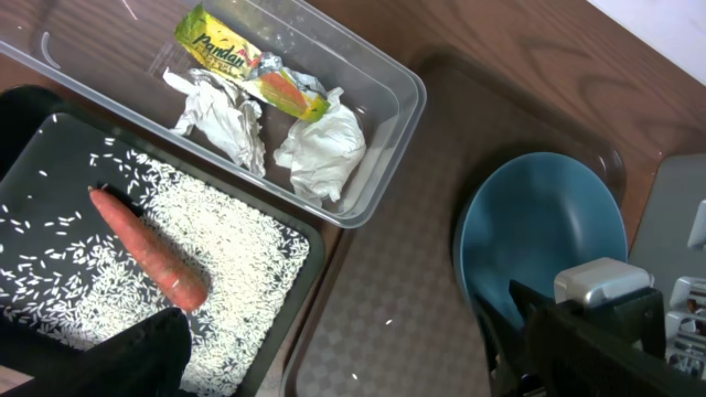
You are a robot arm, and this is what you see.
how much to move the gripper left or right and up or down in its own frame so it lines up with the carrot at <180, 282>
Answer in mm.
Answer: Left 144 millimetres, down 119 millimetres
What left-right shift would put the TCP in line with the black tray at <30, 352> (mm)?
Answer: Left 253 millimetres
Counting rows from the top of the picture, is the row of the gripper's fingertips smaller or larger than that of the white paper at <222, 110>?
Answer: Larger
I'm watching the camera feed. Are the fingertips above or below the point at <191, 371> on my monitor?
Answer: Above
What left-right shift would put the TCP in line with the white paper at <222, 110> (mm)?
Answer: Left 110 millimetres
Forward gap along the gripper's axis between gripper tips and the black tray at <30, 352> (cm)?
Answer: 12 centimetres
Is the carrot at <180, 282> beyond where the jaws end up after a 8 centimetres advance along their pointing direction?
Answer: Yes
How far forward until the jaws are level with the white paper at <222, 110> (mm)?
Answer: 225 millimetres
